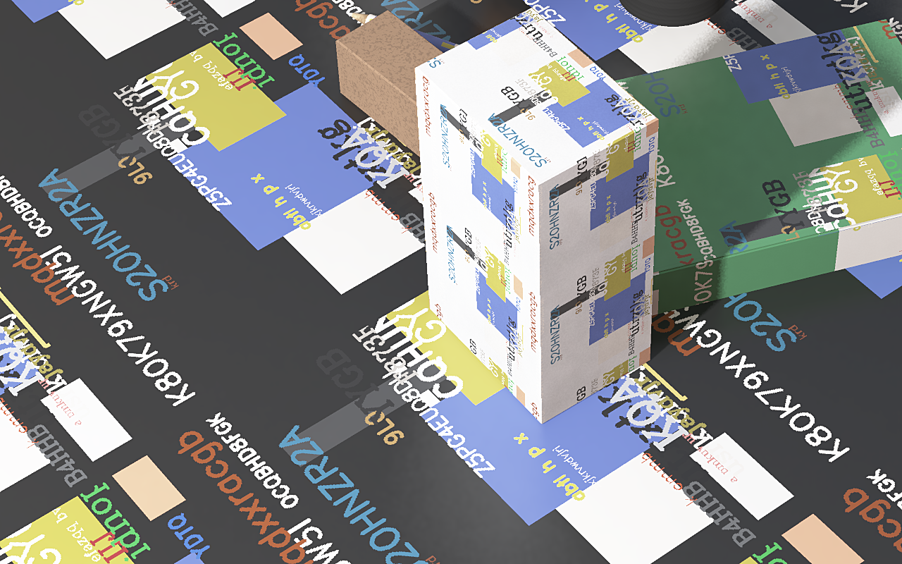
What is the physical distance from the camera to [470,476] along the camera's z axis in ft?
3.779

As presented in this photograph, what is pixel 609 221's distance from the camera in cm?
110.1

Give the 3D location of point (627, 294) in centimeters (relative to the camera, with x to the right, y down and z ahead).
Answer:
(8.0, 0.6, 114.6)

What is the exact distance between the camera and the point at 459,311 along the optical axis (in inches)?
46.85

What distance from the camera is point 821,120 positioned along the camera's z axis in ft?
4.122

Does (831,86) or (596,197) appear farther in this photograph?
(831,86)

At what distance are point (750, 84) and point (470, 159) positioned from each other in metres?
0.233

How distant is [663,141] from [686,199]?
4.1 centimetres

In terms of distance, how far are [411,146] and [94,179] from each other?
0.535 feet

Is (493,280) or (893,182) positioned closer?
(493,280)

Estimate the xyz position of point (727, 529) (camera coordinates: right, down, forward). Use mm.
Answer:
(124, 111, 1127)

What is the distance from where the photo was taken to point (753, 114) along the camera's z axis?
1.261 m

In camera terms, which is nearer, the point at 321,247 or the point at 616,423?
the point at 616,423

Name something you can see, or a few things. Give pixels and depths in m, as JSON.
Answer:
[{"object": "book", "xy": [775, 163], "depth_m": 1.237}]

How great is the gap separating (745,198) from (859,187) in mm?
56

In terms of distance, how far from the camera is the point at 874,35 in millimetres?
1296

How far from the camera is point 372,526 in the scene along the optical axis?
1.135 metres

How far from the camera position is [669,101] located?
49.97 inches
